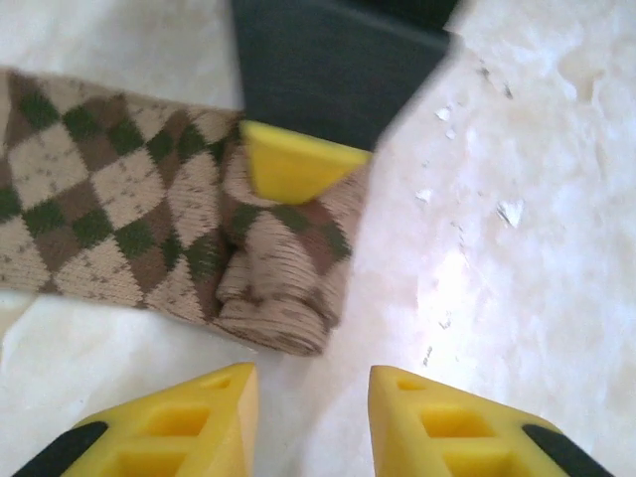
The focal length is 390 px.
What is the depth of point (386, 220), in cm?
16.7
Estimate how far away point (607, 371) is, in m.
0.162
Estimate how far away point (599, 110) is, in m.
0.213
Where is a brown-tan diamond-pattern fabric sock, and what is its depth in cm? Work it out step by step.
Pixel: (129, 206)
Opposite edges: (143, 307), (190, 105)
Apparent span = √((190 - 143)² + (307 - 105)²) = 207 px
Physical span ≈ 7.5 cm
Distance = focal length × physical span / apparent span = 390 × 7.5 / 207 = 14.1 cm
